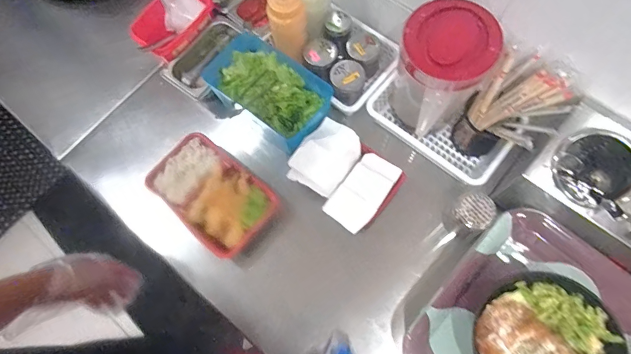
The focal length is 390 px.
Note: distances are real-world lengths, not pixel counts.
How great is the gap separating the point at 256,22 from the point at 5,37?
710mm

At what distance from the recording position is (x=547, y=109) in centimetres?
57.9

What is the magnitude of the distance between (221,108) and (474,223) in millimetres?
518

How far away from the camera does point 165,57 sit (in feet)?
2.562

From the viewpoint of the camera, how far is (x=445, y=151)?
731 mm

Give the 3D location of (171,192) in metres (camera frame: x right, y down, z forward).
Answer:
(-0.261, 0.029, 0.705)

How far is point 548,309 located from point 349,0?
61.1 centimetres

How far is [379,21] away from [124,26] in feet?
1.972

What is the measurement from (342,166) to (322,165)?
0.034 meters

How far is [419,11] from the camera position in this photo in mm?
560

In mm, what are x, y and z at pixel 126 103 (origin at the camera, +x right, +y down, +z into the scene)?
(-385, -150, 794)

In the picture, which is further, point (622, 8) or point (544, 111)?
point (544, 111)

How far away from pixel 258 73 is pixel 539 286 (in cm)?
55.2

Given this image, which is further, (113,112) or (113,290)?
(113,112)

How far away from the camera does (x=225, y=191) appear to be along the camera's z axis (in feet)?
2.267

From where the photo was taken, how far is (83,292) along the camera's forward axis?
1.865 feet

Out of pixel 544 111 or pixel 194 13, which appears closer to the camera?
pixel 544 111

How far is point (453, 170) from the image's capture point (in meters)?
0.697

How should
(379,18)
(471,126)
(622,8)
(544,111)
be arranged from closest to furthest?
1. (622,8)
2. (544,111)
3. (471,126)
4. (379,18)

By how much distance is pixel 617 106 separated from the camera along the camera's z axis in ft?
1.831

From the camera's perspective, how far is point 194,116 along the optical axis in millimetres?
795

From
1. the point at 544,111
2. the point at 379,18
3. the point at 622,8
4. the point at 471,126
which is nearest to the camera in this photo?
the point at 622,8

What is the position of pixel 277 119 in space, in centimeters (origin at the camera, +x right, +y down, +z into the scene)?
(-6.8, -10.3, 70.0)
